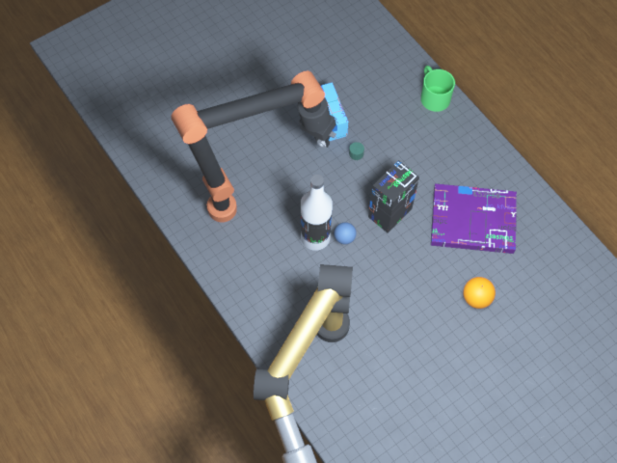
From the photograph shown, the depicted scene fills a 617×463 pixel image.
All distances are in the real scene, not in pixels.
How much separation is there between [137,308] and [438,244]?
3.655 ft

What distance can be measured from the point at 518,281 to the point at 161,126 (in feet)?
3.392

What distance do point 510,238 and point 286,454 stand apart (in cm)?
81.3

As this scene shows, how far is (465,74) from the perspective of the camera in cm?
343.9

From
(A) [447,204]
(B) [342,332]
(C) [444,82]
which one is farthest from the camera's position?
(C) [444,82]

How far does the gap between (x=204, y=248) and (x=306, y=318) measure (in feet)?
1.491

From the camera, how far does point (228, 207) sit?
7.897ft

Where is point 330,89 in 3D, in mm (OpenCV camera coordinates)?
(58, -383, 2522)

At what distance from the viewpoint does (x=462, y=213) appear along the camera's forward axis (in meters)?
2.413

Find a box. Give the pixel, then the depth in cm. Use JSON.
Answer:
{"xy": [392, 196], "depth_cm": 226.5}

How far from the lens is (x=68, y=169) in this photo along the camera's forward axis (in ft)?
10.682

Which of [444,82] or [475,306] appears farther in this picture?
[444,82]

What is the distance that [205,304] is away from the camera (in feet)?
9.973

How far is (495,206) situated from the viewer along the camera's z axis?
2422mm

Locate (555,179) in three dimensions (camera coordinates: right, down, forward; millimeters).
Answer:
(858, -179, 3249)

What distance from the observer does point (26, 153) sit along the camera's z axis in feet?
10.767

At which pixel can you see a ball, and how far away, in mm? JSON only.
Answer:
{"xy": [345, 232], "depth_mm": 2356}

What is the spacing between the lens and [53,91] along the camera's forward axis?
3397 mm

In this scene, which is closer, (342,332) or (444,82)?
(342,332)
